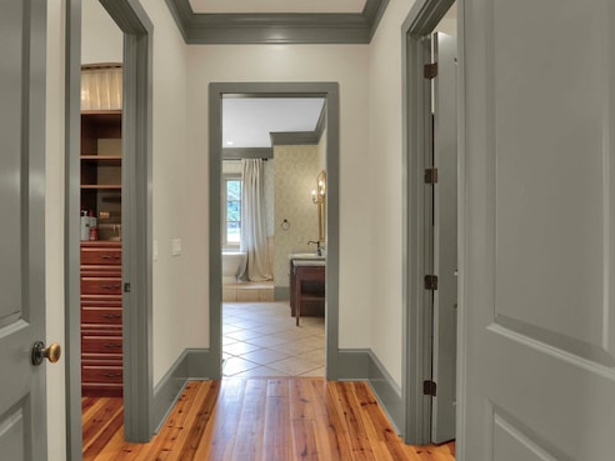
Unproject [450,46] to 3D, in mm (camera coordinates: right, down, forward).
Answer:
(822, -1063, 2434)

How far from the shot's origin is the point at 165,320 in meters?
2.63

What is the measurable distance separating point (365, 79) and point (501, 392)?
2835mm

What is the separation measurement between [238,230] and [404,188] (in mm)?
6608

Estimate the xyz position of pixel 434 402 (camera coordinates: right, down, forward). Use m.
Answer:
(0.72, 0.99, 2.34)

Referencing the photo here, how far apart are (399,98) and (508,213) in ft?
5.74

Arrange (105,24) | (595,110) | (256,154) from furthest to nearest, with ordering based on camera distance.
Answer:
(256,154) → (105,24) → (595,110)

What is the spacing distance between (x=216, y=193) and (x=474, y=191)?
2413mm

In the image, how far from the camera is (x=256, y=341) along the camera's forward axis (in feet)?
14.8

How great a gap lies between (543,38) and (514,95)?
5.0 inches

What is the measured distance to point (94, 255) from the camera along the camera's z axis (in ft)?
9.46

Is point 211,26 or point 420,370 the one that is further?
point 211,26

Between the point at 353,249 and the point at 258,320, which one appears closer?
the point at 353,249

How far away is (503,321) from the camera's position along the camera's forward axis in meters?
1.03

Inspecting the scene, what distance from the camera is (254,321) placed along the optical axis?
557 cm

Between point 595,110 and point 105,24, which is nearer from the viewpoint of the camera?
point 595,110

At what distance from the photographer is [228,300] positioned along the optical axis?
7273 mm

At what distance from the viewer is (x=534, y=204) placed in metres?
0.91

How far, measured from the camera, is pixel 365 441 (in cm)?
233

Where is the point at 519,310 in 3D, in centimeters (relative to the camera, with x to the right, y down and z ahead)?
(49, 19, 96)

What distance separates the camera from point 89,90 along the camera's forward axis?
306 cm

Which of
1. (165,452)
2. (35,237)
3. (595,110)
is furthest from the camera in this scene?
(165,452)

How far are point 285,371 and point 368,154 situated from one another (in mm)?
1993
